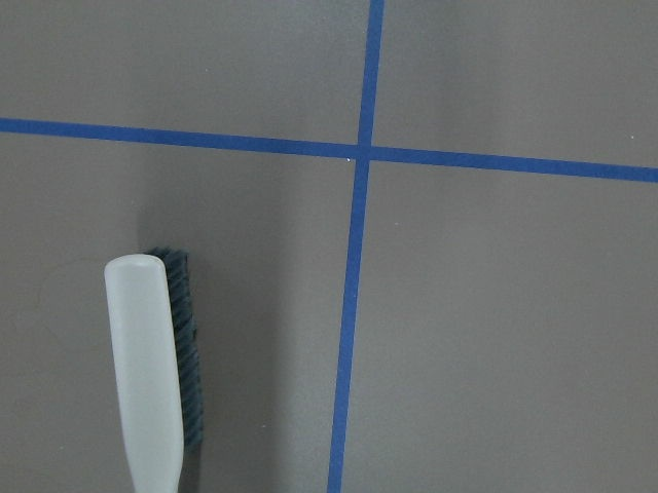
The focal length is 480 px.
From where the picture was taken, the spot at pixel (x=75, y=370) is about 350 millimetres away.
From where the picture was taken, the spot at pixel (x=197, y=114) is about 339 millimetres away.
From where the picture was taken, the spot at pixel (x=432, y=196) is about 338 millimetres away.
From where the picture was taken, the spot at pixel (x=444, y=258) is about 340 millimetres away.
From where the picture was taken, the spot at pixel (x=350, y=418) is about 346 millimetres away.
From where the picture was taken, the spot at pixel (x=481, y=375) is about 343 millimetres away.
